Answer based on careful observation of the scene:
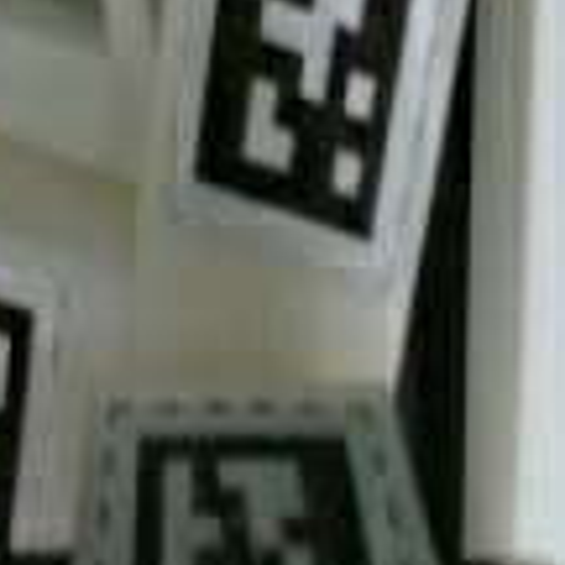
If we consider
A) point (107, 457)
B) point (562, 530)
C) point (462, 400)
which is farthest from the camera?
point (462, 400)

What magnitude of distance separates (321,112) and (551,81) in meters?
0.09

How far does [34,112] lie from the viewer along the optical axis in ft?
0.30

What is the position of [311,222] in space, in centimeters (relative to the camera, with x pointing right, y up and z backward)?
(0.3, 0.4, -9.0)

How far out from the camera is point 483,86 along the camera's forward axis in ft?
0.58

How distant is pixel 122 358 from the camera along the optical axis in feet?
0.30

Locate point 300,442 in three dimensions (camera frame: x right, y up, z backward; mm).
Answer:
(2, -8, -76)

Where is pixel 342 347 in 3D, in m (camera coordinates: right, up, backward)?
(0.007, -0.004, -0.094)

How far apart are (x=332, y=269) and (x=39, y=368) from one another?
1.29 inches

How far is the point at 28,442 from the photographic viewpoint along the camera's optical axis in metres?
0.09

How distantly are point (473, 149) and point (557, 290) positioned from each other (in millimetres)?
28

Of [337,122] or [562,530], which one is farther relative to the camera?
[562,530]

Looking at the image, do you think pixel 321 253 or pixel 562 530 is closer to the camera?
pixel 321 253

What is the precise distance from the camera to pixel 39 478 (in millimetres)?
92

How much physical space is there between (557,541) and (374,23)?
0.12m

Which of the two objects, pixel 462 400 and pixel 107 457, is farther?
pixel 462 400

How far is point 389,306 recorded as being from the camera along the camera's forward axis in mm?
93

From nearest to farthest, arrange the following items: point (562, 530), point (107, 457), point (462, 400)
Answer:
point (107, 457) < point (562, 530) < point (462, 400)

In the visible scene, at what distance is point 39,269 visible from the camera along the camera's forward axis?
0.09 m

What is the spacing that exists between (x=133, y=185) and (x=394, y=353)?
31mm

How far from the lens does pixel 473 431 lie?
20.5cm

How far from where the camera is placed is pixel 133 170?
0.09 meters

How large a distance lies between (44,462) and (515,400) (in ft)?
0.38
